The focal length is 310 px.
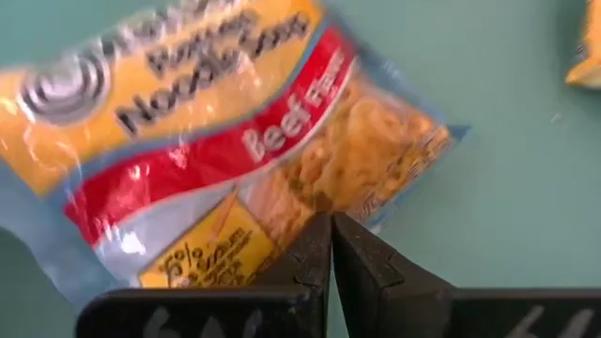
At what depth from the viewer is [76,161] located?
80 mm

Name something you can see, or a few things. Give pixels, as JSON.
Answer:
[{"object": "red band", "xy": [220, 154]}]

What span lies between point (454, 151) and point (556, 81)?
9.4cm

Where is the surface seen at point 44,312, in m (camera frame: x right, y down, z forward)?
(-0.087, 0.047, 0.102)

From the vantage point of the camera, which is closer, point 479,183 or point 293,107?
point 293,107

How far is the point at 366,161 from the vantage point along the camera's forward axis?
0.340 ft

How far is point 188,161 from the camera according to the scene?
85mm

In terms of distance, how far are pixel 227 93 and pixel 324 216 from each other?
0.162ft

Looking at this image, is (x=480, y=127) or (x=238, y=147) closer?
(x=238, y=147)

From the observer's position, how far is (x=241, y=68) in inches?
3.66

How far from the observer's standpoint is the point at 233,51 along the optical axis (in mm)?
93

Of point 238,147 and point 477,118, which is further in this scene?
point 477,118

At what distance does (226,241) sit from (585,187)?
7.09 inches

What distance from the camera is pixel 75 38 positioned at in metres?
0.143

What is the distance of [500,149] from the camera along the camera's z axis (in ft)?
0.510

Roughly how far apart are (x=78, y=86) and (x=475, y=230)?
0.514ft

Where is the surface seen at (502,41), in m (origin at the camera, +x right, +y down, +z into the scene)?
(0.124, -0.081, 0.187)

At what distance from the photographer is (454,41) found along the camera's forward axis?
18.1 centimetres
